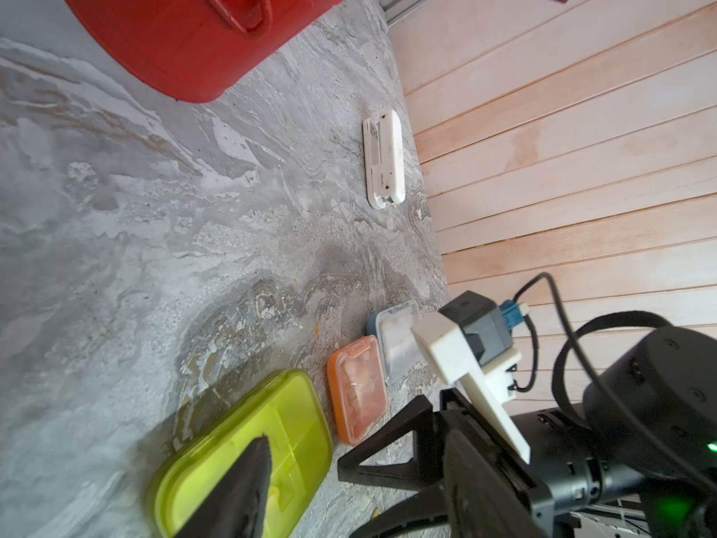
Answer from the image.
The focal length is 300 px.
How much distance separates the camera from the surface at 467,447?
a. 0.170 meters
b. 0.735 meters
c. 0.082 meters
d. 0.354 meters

c.

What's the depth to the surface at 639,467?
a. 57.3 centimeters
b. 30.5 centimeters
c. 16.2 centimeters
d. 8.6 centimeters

c.

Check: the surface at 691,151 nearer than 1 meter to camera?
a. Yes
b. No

a.

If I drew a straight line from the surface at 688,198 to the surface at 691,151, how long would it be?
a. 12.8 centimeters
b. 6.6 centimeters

b.

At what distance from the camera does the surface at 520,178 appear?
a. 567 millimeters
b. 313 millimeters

a.

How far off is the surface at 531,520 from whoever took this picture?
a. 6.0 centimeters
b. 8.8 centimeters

a.

